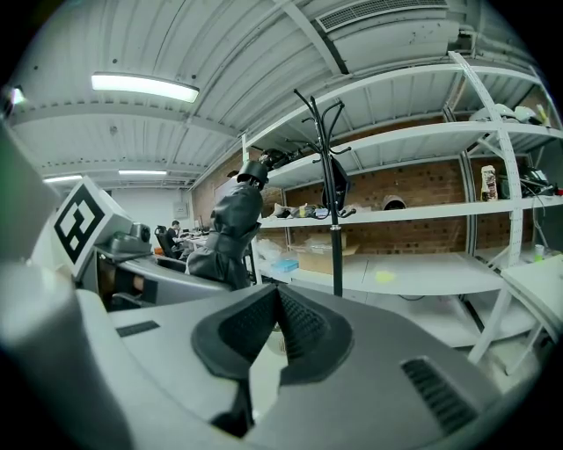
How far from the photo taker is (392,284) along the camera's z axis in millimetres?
604

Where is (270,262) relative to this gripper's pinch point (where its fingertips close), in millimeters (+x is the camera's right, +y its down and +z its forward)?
(-89, 330, 1114)

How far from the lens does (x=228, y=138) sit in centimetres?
244.2

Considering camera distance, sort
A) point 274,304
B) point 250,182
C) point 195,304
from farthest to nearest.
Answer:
point 250,182 > point 274,304 > point 195,304

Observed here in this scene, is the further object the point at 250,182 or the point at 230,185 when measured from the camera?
the point at 230,185

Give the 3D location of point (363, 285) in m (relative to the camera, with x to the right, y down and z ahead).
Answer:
(0.500, 0.382, 0.680)

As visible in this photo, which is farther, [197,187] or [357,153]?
[197,187]

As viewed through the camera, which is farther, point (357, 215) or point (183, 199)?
point (183, 199)

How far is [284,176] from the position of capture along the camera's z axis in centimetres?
115.7

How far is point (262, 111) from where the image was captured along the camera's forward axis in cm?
180.9

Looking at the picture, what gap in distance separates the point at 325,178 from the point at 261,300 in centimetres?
65.9

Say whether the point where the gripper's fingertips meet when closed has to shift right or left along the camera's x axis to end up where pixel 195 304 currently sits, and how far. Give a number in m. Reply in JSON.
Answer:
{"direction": "left", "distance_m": 0.039}

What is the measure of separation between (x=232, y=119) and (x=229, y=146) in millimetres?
612

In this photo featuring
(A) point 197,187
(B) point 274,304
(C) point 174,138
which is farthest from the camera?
(A) point 197,187

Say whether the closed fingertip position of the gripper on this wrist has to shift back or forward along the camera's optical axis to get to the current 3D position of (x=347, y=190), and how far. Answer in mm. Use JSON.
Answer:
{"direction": "forward", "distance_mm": 485}

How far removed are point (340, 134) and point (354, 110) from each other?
1.206 feet

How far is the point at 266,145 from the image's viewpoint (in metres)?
1.333

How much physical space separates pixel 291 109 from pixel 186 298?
224.2 cm

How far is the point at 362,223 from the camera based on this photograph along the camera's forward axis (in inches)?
47.88

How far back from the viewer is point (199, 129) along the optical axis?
177.2 centimetres

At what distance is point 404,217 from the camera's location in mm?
526

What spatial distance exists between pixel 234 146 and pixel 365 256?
2.659 meters

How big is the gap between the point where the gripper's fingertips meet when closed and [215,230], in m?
0.080

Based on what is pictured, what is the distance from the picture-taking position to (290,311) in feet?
0.265

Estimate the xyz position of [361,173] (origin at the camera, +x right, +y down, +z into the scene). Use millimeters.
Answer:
(807, -486, 1172)

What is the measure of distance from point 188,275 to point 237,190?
103mm

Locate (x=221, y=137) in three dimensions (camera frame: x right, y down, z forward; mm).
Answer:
(-1269, -1808, 2425)
